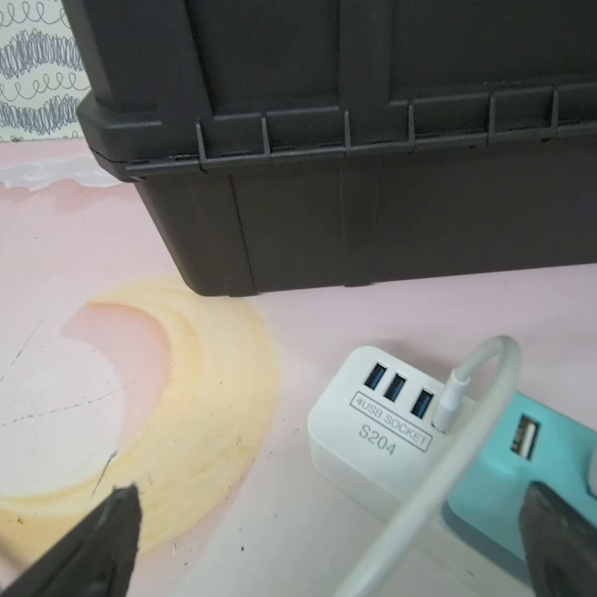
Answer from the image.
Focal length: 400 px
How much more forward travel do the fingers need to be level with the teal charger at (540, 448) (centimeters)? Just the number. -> 1.1
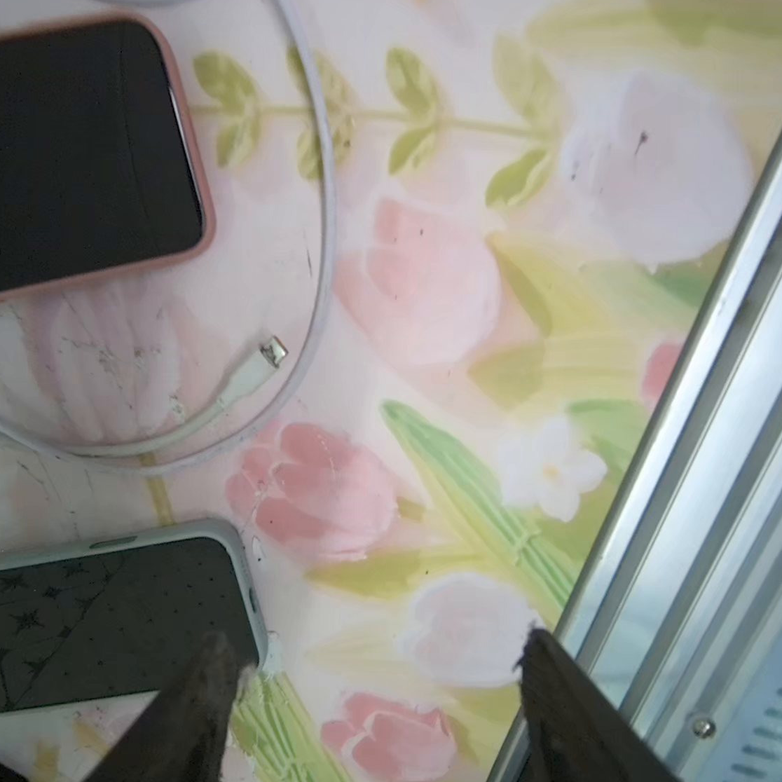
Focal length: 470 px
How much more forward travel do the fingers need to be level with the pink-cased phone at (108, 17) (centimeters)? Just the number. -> 12.1
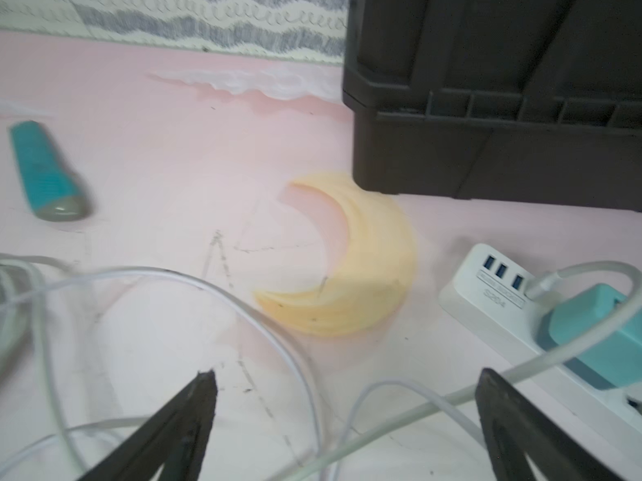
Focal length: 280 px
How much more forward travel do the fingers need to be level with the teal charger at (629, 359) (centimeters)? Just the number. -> 3.4
